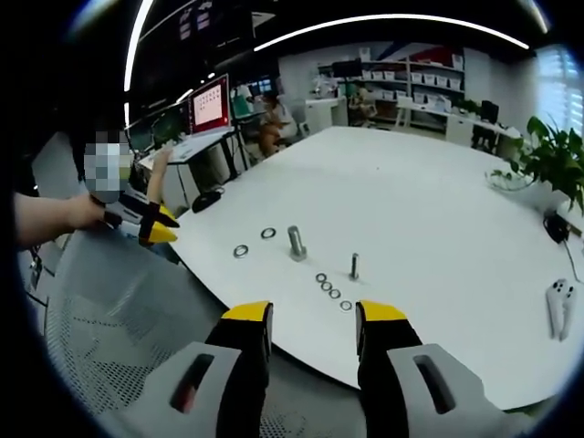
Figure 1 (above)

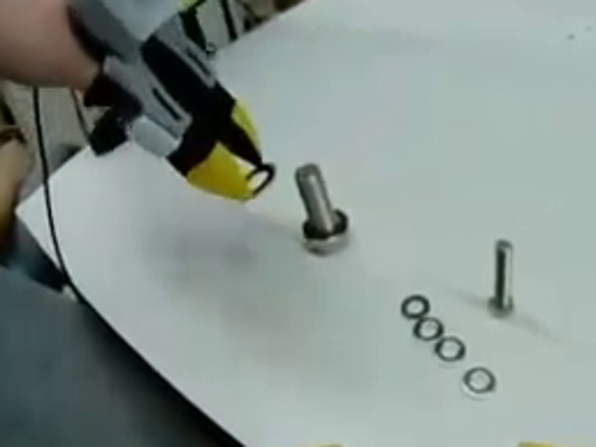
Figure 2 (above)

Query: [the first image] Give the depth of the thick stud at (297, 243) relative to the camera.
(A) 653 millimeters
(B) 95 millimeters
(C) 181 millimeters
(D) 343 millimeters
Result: D
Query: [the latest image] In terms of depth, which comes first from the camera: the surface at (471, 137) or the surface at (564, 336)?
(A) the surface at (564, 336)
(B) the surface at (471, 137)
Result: A
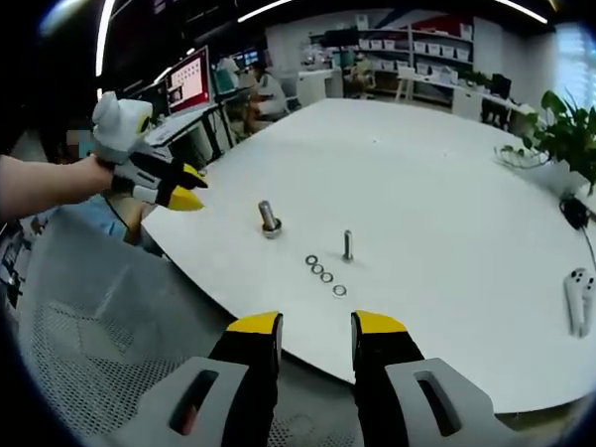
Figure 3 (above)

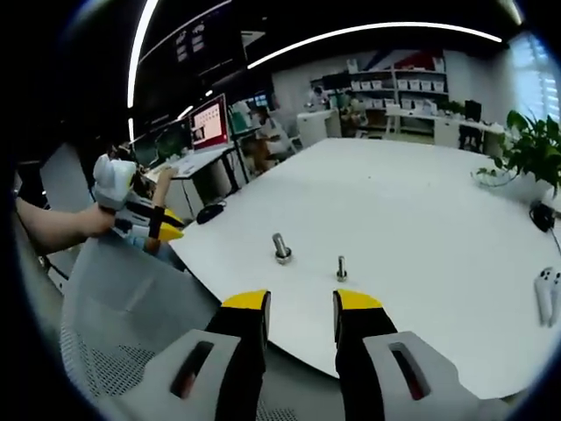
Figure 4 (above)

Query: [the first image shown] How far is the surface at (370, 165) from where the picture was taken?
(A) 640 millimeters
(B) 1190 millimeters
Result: A
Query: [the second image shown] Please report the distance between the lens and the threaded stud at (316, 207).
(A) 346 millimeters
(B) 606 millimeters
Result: A
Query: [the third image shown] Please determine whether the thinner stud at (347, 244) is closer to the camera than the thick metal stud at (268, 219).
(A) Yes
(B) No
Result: A
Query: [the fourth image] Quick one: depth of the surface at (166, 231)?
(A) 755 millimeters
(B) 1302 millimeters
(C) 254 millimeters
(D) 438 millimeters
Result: C
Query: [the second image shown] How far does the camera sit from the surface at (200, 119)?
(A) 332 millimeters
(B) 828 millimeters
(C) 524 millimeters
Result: A
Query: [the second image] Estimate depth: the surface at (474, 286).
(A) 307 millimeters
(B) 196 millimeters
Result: A
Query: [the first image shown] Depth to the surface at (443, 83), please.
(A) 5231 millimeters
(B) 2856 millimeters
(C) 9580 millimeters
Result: B
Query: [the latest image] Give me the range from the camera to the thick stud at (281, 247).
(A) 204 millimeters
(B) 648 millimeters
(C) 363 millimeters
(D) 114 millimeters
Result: C
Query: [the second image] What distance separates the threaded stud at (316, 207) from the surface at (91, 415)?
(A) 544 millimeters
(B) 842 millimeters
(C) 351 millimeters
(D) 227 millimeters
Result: D
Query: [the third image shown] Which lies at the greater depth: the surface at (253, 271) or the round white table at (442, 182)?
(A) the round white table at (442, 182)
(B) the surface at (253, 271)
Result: A
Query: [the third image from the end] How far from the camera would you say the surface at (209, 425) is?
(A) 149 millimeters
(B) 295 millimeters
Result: B
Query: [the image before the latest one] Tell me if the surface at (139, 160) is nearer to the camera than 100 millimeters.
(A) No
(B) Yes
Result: A
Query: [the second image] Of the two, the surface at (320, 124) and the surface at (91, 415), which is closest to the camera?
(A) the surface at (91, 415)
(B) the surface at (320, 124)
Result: A
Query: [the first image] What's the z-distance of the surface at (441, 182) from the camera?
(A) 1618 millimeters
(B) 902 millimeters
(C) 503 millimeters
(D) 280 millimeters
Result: C
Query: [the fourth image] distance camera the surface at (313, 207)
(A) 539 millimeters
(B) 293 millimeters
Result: A
